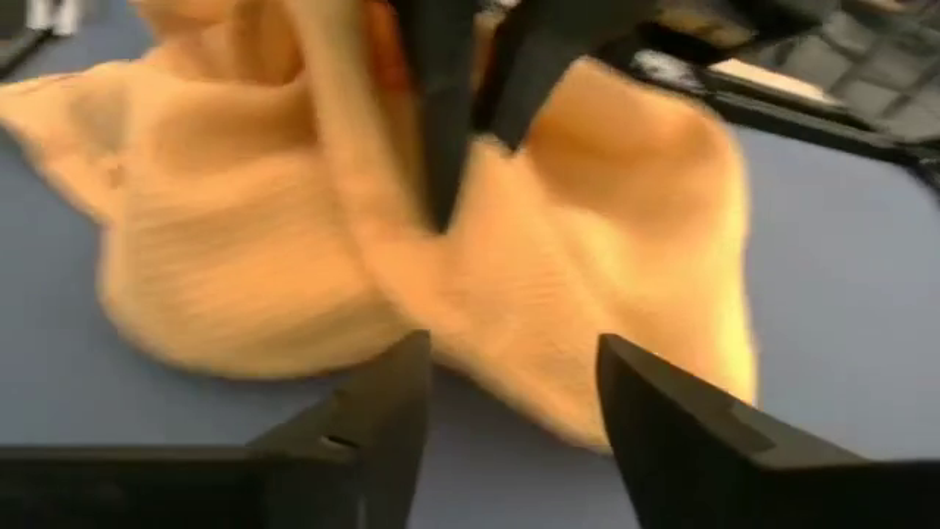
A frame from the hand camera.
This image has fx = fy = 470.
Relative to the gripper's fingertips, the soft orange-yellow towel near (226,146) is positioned 8 cm left, 4 cm up and 4 cm forward.
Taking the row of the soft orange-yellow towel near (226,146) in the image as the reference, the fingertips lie below it.
